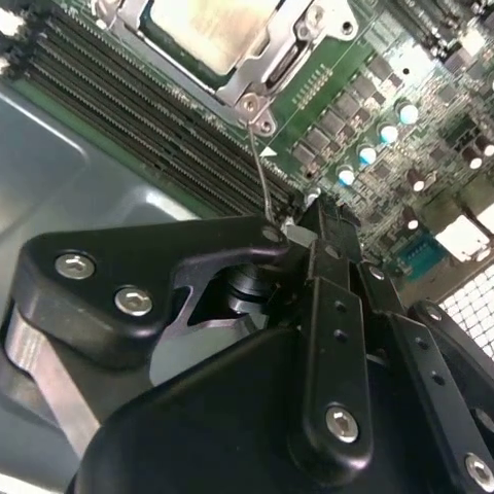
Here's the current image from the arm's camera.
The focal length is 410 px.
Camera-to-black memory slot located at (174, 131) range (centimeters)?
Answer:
About 19.6 centimeters.
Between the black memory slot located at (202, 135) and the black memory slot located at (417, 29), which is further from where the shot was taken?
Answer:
The black memory slot located at (202, 135).
